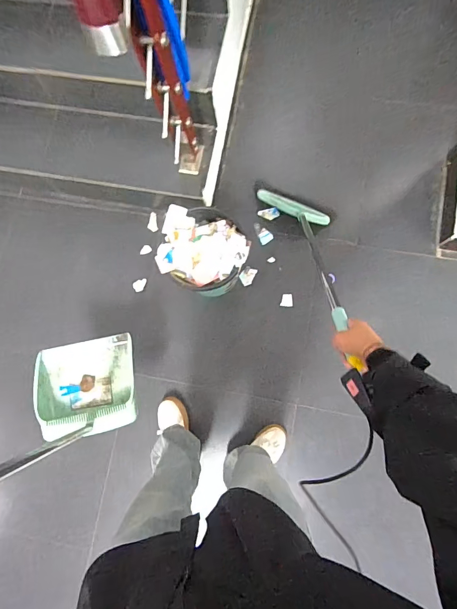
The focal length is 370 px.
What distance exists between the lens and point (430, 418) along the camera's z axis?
0.368 m

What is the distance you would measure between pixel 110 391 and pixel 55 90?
1.069 meters

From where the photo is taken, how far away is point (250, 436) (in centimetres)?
128.0

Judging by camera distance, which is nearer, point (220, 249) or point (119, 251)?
point (220, 249)

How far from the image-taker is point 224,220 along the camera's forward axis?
1095mm

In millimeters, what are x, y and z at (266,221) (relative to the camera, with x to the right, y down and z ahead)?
(145, -312, 1389)

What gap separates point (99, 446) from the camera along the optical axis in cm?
135.3

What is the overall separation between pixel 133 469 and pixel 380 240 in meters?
1.238

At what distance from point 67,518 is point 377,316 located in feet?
4.731

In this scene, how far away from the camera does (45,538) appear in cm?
139.7

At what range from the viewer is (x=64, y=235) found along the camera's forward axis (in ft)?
4.982

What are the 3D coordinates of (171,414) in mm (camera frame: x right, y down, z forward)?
(-190, 366, 1228)

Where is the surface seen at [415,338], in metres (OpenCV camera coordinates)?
(0.718, 0.130, 1.415)

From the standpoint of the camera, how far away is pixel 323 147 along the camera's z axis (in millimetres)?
1544

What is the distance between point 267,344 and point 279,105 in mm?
1096

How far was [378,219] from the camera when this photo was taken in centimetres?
142.5

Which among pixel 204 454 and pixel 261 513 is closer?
pixel 261 513

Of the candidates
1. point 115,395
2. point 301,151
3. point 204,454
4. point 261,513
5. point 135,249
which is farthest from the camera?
point 301,151

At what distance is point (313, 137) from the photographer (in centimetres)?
160.0

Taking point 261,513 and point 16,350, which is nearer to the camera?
point 261,513

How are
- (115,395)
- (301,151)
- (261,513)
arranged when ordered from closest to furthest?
(261,513), (115,395), (301,151)

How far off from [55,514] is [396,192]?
5.810ft

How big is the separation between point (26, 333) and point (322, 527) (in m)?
1.253
